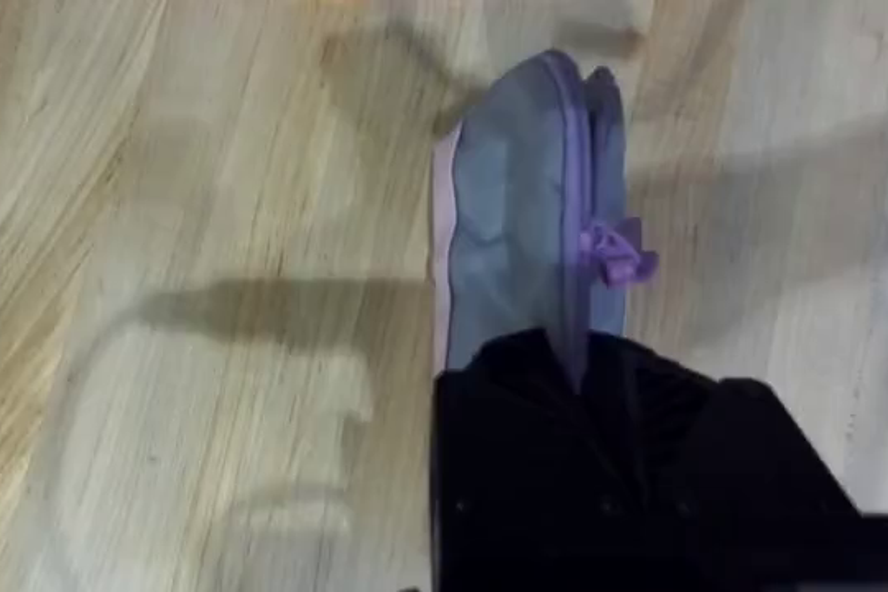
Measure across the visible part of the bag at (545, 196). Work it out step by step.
Physical span ≈ 8.8 cm
Endpoints: (545, 53), (545, 329)
Span in the image = 329 - 53 = 276 px
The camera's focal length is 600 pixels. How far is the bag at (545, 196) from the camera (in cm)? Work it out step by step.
Depth = focal length × physical span / span in the image = 600 × 8.8 / 276 = 19.1 cm
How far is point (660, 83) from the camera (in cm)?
29.7
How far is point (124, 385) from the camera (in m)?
0.266
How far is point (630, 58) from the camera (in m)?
0.297
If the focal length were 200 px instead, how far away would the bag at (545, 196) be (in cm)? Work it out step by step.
Depth = focal length × physical span / span in the image = 200 × 8.8 / 276 = 6.4 cm
